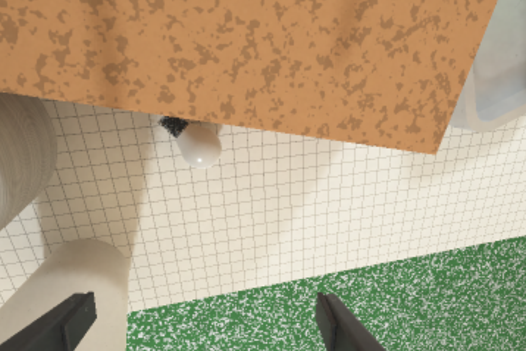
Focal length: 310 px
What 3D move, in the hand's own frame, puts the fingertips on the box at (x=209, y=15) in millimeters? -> 1 millimeter right, 88 millimeters up, 27 millimeters forward.
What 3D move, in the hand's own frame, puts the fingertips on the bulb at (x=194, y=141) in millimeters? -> 14 millimeters left, 43 millimeters up, 83 millimeters forward.
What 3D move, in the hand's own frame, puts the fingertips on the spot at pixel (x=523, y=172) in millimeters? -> 239 millimeters right, 12 millimeters up, 157 millimeters forward.
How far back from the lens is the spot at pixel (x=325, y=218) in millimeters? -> 229 millimeters.
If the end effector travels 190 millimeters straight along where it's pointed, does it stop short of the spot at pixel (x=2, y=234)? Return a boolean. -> False
